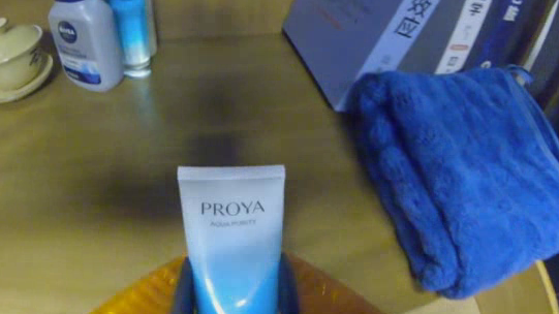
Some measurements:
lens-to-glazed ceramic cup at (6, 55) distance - 210 mm
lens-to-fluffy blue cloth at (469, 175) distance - 177 mm
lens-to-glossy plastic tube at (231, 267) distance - 123 mm
